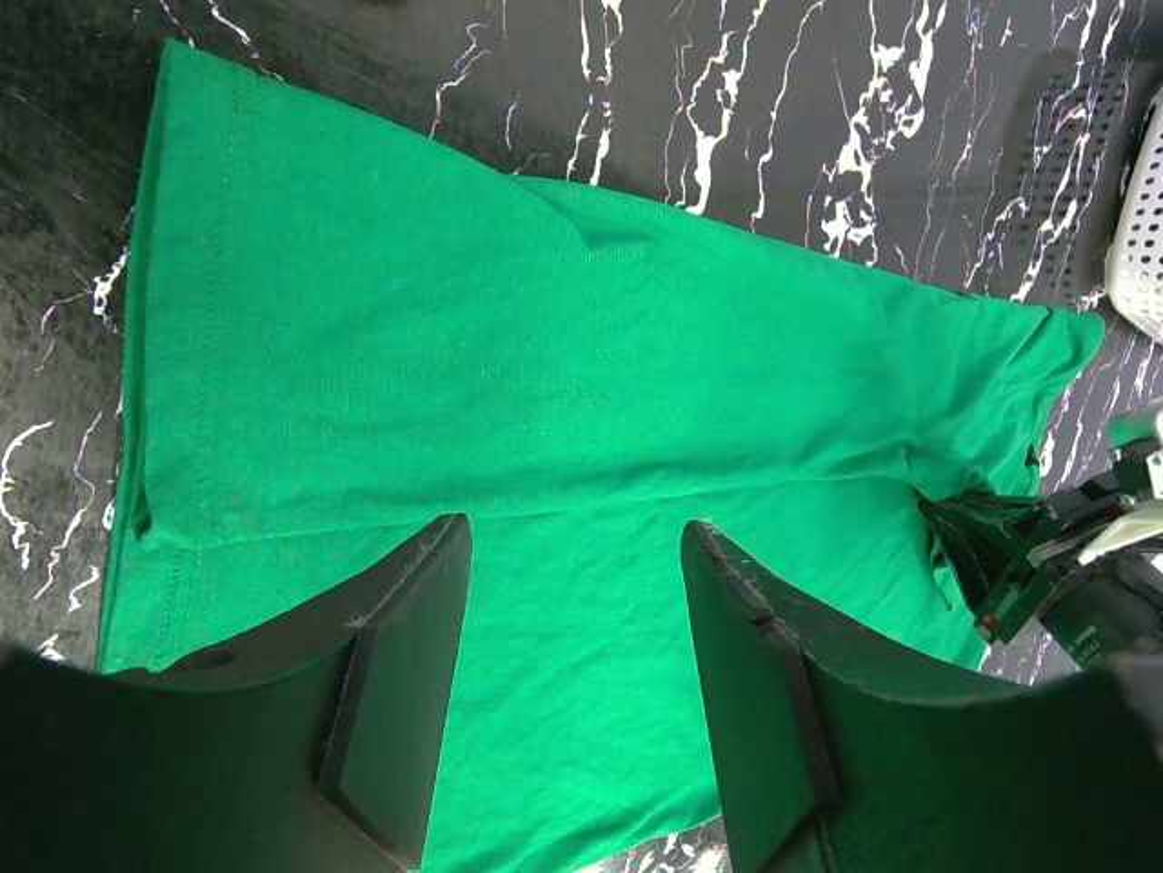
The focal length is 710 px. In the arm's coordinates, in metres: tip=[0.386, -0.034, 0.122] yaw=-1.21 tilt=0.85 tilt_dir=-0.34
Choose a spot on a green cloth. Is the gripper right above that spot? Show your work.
Green cloth: pixel (386, 335)
Spot straight below the gripper: (383, 433)
Gap right in the image ≈ 0.002 m
Gap up in the image ≈ 0.033 m
Image right, in the arm's axes = (cos(yaw), sin(yaw)) = (cos(-1.21), sin(-1.21)) = (0.353, -0.936)
Image up, in the arm's axes = (-sin(yaw), cos(yaw)) = (0.936, 0.353)
Move = gap right * image right + gap up * image up = 0.002 * (0.353, -0.936) + 0.033 * (0.936, 0.353) = (0.032, 0.010) m
Target = tip + move = (0.386, -0.034) + (0.032, 0.010) = (0.418, -0.024) m
Distance to move = sqrt(0.032^2 + 0.010^2) = 0.034 m
Lined up (within 0.02 m)? 0.034 >= 0.02, so no
